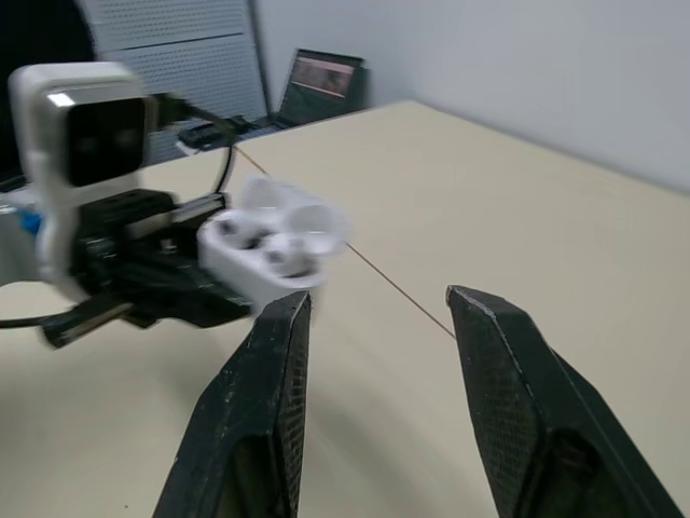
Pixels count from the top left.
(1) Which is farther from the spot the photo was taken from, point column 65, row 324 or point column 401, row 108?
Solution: point column 401, row 108
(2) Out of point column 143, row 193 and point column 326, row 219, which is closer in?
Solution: point column 326, row 219
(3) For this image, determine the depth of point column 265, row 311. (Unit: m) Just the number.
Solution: 0.083
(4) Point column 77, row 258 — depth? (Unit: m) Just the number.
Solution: 0.202
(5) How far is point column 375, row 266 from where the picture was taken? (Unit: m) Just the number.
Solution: 0.444
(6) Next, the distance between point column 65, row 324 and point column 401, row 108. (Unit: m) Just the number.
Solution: 0.806
